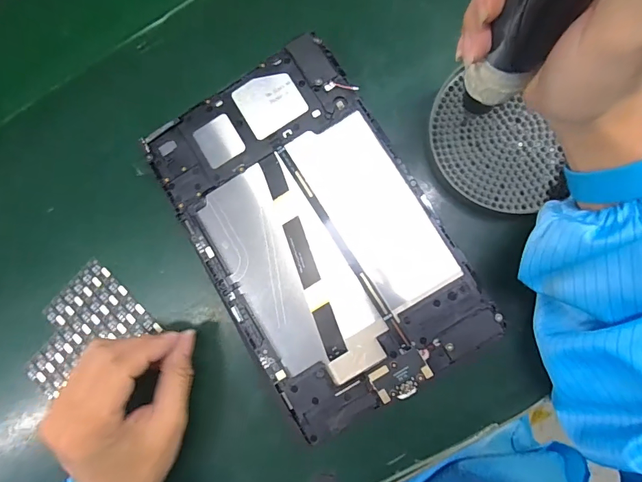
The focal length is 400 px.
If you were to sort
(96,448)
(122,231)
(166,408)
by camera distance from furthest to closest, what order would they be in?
(122,231) → (166,408) → (96,448)

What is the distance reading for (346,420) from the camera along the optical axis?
10.16 inches

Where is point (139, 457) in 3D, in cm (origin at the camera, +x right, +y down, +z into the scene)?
(-10.8, 12.9, 23.6)

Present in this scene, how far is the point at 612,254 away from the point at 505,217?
74mm

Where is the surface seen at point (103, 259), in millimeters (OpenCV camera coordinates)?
(-171, 15, 312)

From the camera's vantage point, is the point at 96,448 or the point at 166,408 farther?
the point at 166,408

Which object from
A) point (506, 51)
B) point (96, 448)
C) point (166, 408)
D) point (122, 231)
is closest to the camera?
point (506, 51)

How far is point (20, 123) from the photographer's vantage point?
0.329 meters

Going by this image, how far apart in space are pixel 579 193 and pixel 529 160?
0.059m

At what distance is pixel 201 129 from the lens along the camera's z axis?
0.282m

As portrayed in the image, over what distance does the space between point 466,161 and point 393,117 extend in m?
0.062

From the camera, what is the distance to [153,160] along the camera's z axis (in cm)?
28.4

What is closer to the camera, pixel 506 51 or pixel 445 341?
pixel 506 51

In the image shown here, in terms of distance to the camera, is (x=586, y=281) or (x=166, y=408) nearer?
(x=586, y=281)

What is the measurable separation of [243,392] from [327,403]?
0.075 m

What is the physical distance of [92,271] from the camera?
308mm

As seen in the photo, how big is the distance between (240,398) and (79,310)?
14.2 centimetres

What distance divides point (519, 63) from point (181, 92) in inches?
9.62

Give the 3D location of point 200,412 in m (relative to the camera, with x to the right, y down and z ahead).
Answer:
(-0.091, 0.129, 0.298)

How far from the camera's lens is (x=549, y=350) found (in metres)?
0.243

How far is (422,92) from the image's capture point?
0.958 ft

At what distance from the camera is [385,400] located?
0.255m

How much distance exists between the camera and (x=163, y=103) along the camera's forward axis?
321 millimetres
